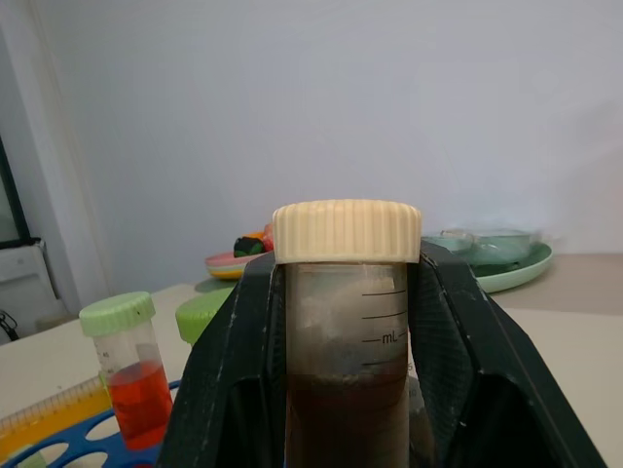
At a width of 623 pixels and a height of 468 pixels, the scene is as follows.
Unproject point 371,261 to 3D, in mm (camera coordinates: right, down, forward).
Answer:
(12, 6, 76)

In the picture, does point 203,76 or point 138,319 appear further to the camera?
point 203,76

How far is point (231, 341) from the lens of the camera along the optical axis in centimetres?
6.4

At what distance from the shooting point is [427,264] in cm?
7.9

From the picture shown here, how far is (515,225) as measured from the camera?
1.783ft

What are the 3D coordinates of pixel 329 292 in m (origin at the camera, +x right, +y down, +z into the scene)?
(0.004, 0.012, 0.078)

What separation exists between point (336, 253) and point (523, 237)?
451 millimetres

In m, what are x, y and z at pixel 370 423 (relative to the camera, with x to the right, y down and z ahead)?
(0.013, 0.041, 0.081)

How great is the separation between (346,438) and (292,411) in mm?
13

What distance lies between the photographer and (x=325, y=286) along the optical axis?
7.8 cm

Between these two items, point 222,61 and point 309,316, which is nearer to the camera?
point 309,316

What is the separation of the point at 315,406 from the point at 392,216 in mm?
43

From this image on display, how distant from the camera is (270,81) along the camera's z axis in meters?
0.78

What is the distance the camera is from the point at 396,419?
0.276 ft

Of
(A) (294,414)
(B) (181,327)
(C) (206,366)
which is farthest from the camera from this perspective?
(B) (181,327)

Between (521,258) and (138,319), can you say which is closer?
(138,319)

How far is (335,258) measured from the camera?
0.07m

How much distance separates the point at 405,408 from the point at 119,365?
157mm

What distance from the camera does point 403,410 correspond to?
86 mm

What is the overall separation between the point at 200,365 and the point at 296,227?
0.103ft

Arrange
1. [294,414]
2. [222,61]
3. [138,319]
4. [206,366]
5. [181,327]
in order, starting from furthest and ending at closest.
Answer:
[222,61] > [138,319] > [181,327] > [294,414] > [206,366]

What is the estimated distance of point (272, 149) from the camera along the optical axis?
0.80 m

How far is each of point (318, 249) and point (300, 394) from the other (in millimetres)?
32
